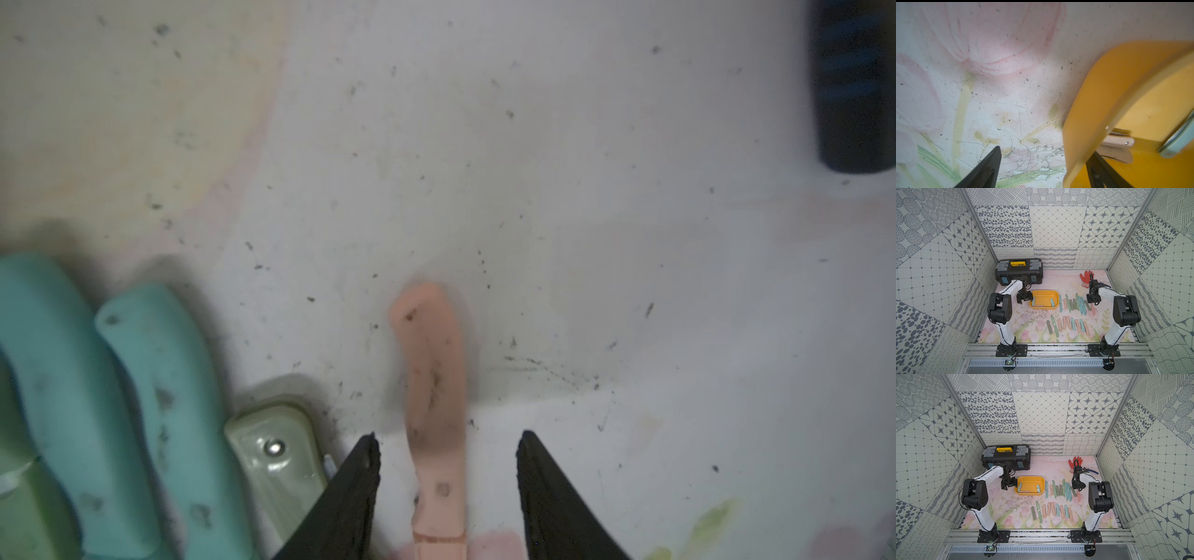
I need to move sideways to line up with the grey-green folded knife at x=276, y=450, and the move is 2 inches left.
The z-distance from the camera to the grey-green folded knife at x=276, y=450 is 4 inches.
